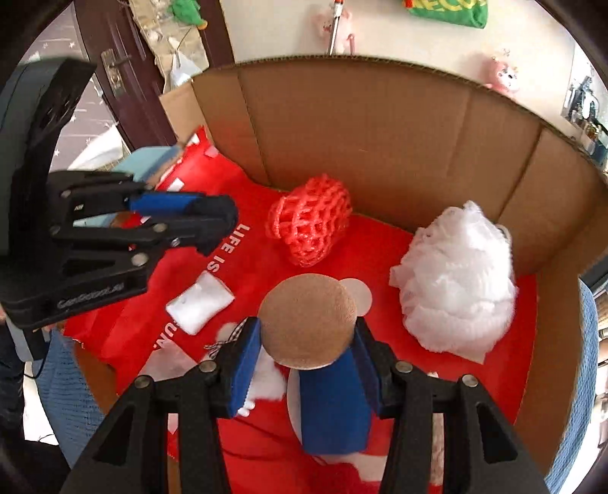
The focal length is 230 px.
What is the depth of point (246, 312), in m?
0.17
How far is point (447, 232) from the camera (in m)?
0.11
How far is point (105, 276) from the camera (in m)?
0.07
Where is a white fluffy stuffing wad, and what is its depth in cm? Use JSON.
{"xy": [456, 289], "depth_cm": 10.2}
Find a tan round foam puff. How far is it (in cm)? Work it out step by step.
Location: (308, 323)
Edge pixels: (300, 274), (317, 368)
Span in pixels = sqrt((317 - 300)**2 + (368 - 274)**2) = 96 px
Real span ~ 5.0 cm
Depth = focal length * real span / span in pixels = 230 * 5.0 / 96 = 12.0 cm
